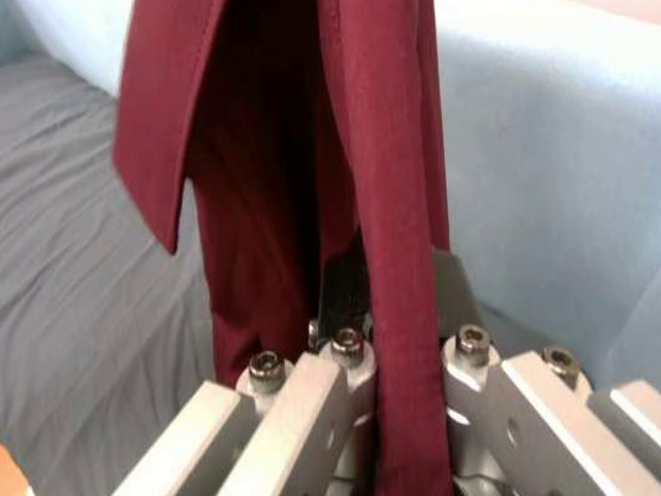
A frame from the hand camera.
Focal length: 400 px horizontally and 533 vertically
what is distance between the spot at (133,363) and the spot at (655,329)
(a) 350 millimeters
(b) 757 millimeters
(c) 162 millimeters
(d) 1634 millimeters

(b) 757 millimeters

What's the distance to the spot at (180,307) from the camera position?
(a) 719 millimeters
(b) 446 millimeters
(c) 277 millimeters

(a) 719 millimeters

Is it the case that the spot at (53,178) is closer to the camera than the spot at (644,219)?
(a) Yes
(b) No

(b) No

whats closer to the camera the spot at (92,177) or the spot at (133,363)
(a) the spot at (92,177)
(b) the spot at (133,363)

(b) the spot at (133,363)

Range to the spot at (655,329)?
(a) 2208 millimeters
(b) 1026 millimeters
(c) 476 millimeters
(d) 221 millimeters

(c) 476 millimeters

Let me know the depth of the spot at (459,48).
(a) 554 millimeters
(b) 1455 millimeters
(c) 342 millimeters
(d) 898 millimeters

(a) 554 millimeters

